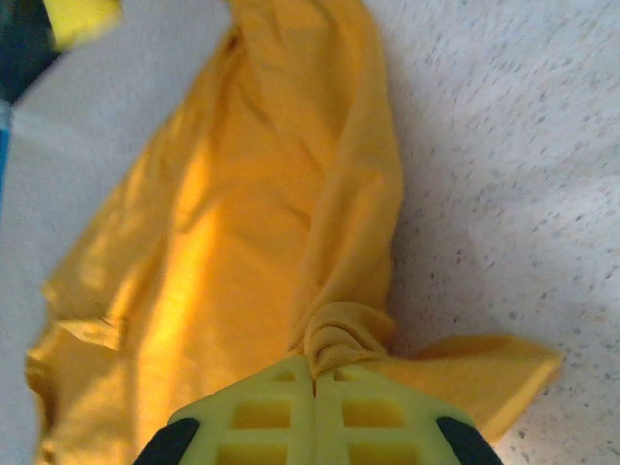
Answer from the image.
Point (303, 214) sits 10.9 in from the camera.
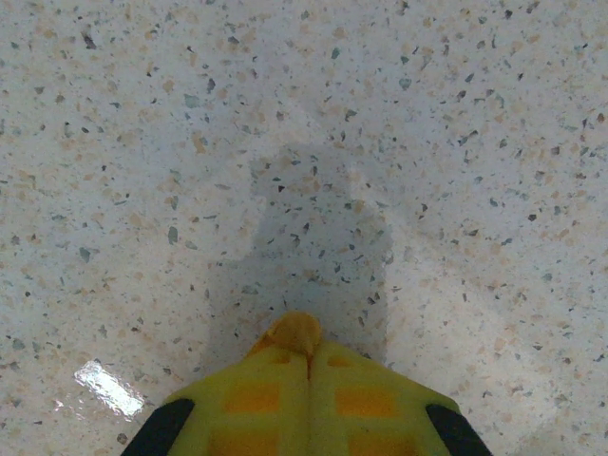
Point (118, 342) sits 4.3 in from the camera.
